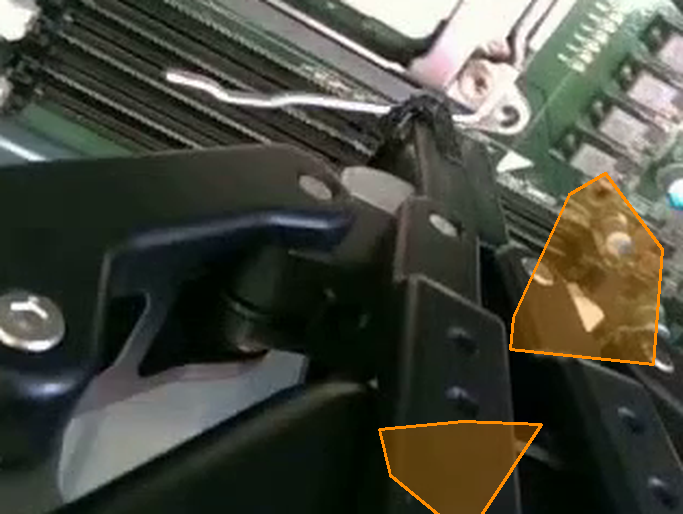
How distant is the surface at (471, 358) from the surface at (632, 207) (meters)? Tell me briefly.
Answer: Best guess: 0.135 metres.
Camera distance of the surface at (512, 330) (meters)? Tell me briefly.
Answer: The camera is 0.114 metres from the surface at (512, 330).
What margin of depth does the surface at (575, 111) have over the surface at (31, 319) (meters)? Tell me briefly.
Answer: The surface at (575, 111) sits 0.123 metres further back.
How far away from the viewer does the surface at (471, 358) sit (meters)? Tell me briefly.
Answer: The surface at (471, 358) sits about 0.093 metres away.
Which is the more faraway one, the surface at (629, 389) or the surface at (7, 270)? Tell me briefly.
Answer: The more distant is the surface at (629, 389).
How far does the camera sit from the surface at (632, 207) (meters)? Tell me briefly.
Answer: 0.213 metres.
